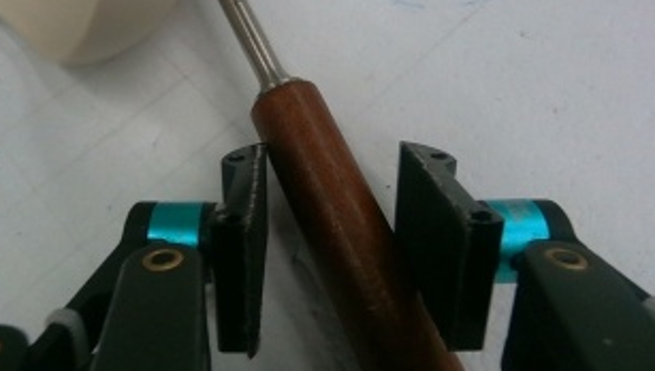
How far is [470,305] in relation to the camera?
0.07 meters

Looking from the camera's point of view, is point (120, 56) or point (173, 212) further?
point (120, 56)

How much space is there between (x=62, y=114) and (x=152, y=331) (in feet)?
0.29

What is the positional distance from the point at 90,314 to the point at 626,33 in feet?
0.51

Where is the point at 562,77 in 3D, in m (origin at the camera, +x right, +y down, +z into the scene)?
(0.064, -0.030, 0.132)

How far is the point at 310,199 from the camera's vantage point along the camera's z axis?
8.9 centimetres

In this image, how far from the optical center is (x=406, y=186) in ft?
0.30

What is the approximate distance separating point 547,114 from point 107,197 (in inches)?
4.54

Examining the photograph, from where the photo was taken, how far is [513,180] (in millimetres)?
120

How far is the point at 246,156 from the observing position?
0.09m

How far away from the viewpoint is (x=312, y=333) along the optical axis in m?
0.10

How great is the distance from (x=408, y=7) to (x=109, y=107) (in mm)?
90

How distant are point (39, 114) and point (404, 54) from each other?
101 mm

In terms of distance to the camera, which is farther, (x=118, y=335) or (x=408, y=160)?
(x=408, y=160)

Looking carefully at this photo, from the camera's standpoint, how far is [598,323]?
5.9 cm

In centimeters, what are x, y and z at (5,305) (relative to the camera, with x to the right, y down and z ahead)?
(-7.3, 2.7, 9.9)

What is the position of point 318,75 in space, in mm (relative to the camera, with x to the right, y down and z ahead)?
(-3, -30, 126)

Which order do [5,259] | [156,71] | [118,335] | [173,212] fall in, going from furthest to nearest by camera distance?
[156,71]
[5,259]
[173,212]
[118,335]

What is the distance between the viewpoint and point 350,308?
8.5 centimetres

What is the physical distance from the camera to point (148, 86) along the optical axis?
0.12 m

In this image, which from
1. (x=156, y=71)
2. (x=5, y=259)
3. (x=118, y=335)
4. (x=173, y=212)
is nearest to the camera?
(x=118, y=335)

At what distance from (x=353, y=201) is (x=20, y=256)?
79 millimetres

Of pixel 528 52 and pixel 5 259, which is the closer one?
pixel 5 259
